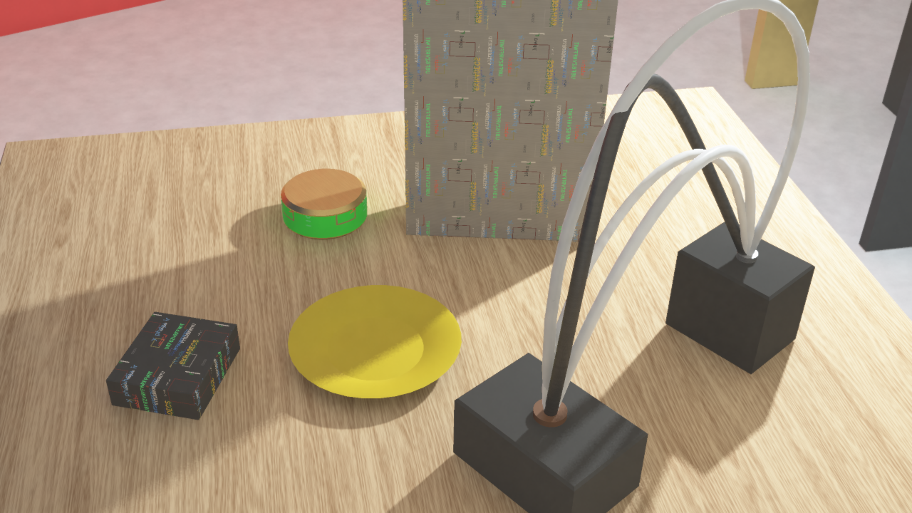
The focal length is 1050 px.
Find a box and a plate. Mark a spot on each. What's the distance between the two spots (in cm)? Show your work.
Box: pixel (174, 365), depth ≈ 83.7 cm
Plate: pixel (374, 341), depth ≈ 90.3 cm
Offset across the image ≈ 15.6 cm
Depth offset = 90.3 - 83.7 = 6.6 cm
Distance = √(offset across the image² + depth offset²) = √(15.6² + 6.6²) = 16.9 cm
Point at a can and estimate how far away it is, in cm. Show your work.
Pixel: (324, 204)
Opposite edges: (281, 204), (366, 204)
Span in pixels = 366 - 281 = 85 px
Physical span ≈ 8.3 cm
Distance = focal length × physical span / span in pixels = 1050 × 8.3 / 85 = 102.5 cm
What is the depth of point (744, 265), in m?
0.867
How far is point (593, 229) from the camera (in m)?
0.630
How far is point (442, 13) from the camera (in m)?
0.900
